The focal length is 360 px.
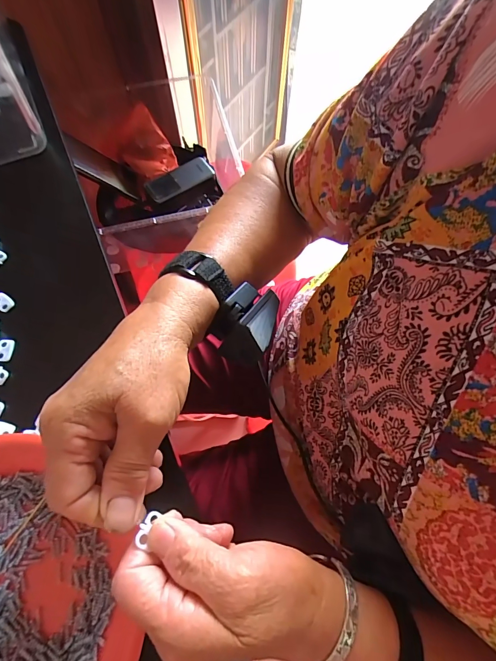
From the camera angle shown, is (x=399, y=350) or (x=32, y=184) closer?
(x=399, y=350)

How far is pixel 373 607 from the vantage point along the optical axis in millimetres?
196

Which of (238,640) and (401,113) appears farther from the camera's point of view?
(401,113)

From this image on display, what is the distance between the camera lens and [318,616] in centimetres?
18.0

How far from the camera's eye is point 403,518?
0.688ft

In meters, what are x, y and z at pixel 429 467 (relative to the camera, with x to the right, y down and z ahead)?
(0.099, 0.075, 0.195)

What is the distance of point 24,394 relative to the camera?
28.8 cm

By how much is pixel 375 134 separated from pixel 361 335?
12.1cm

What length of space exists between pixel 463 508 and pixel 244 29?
92.4 centimetres

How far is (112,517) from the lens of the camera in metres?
0.181

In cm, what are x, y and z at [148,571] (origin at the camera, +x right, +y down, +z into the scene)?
(-5.0, 12.2, 18.0)

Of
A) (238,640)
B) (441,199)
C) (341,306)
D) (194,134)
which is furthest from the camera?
(194,134)

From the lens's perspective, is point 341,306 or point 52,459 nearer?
point 52,459

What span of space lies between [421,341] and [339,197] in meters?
0.117

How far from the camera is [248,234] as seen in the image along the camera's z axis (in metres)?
0.282

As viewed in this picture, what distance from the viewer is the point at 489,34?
0.505ft

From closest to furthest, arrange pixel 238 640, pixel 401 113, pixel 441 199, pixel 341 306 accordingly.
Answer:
1. pixel 238 640
2. pixel 441 199
3. pixel 401 113
4. pixel 341 306

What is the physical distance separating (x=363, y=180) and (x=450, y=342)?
11.6cm

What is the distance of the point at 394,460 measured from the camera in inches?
8.48

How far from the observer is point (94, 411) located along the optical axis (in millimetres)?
182

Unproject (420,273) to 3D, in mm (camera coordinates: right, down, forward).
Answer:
(97, -32, 201)

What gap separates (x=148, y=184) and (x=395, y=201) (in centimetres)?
52.4

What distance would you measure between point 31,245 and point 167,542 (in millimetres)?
296
